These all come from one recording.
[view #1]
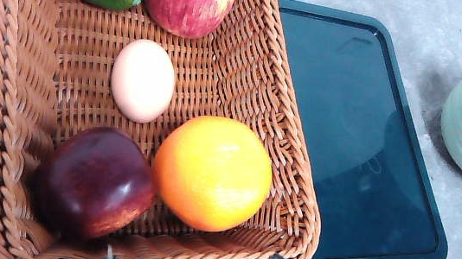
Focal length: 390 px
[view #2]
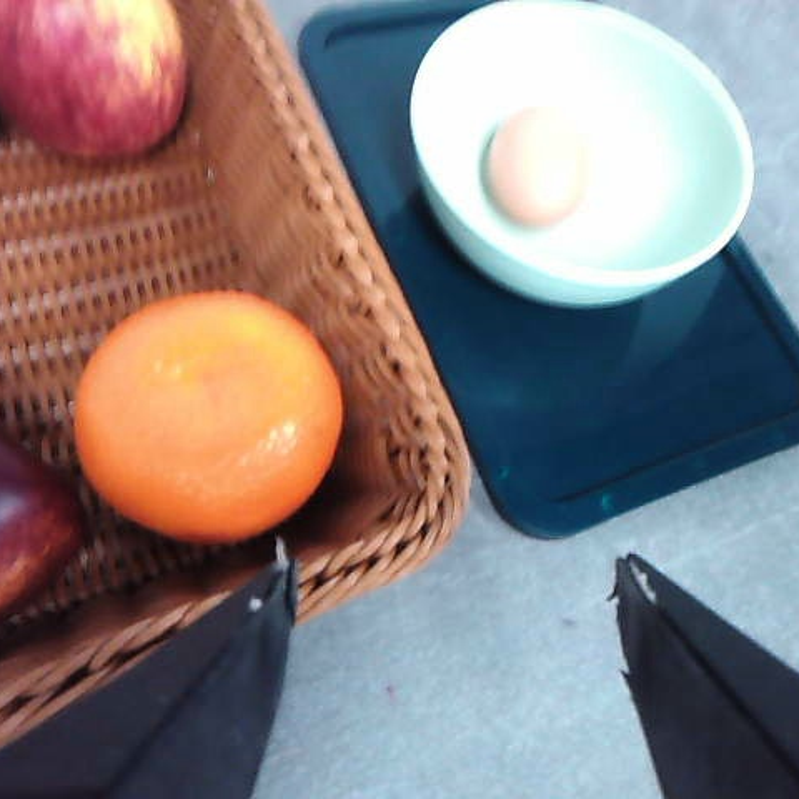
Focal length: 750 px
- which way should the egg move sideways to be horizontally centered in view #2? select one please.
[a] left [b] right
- [a]
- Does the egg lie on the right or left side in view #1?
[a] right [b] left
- [b]
